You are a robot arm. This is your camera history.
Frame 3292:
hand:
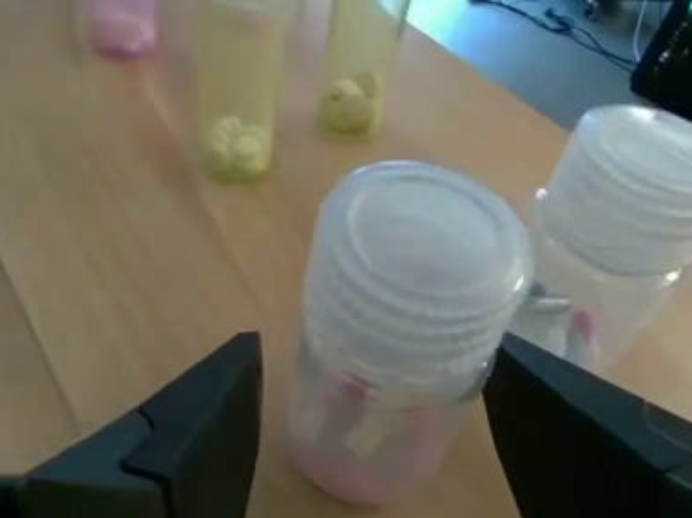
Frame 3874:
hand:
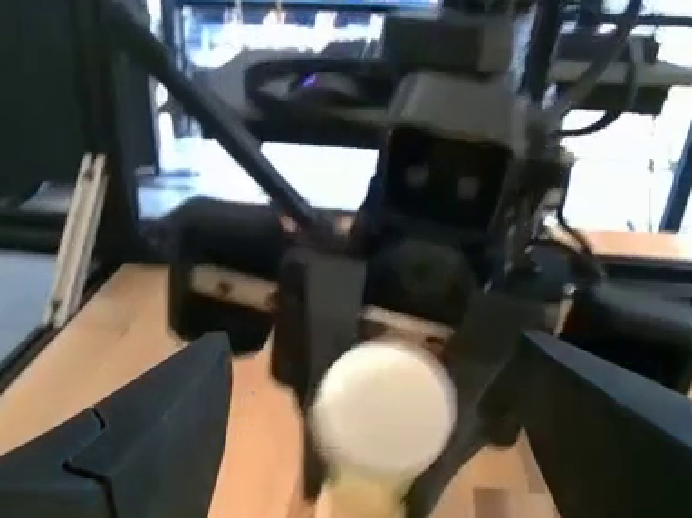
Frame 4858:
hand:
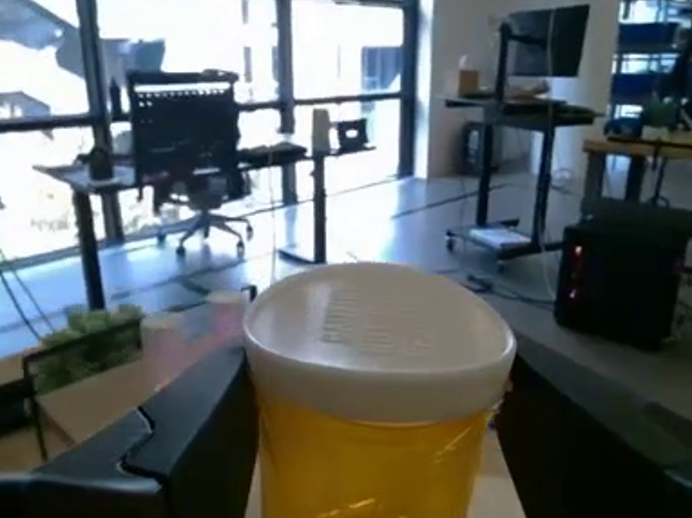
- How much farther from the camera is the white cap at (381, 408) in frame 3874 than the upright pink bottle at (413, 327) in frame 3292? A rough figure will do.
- 3 centimetres.
